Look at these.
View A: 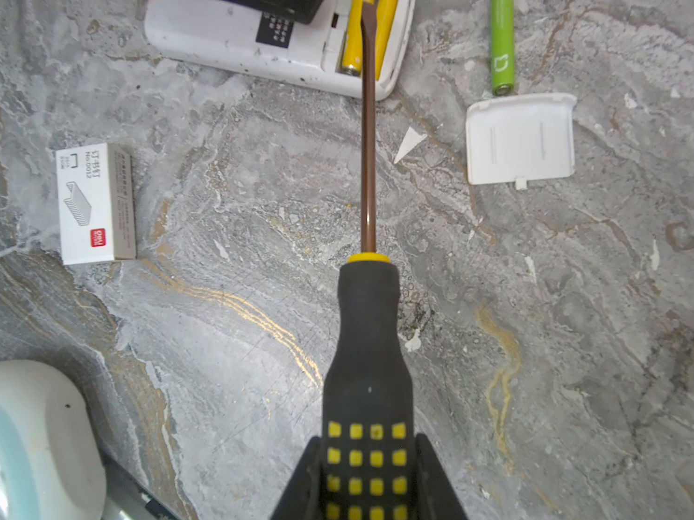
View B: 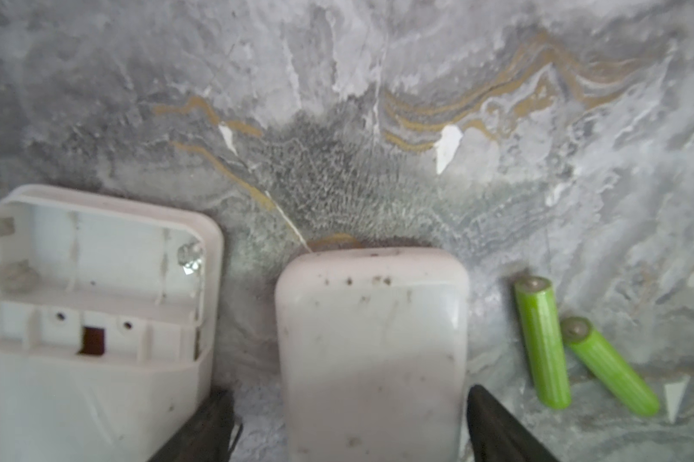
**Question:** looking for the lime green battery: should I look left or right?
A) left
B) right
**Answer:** B)

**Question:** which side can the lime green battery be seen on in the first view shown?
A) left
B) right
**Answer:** B)

